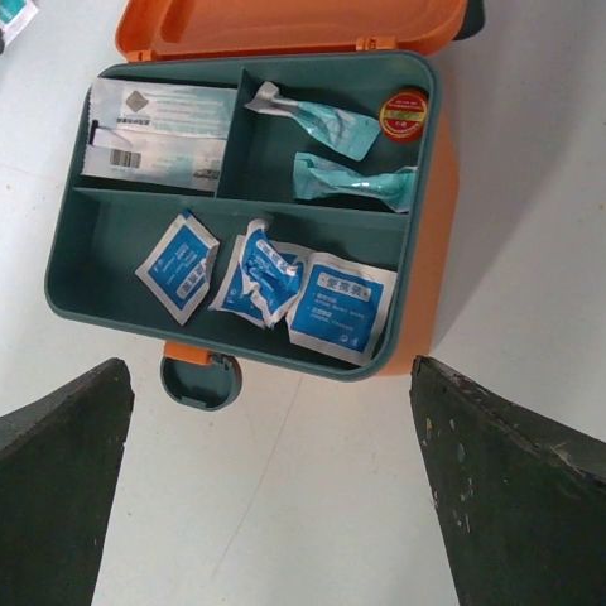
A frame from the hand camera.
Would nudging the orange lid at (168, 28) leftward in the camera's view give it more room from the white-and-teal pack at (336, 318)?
yes
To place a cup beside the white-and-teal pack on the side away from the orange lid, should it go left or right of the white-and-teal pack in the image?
right
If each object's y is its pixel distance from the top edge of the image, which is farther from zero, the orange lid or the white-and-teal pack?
the white-and-teal pack
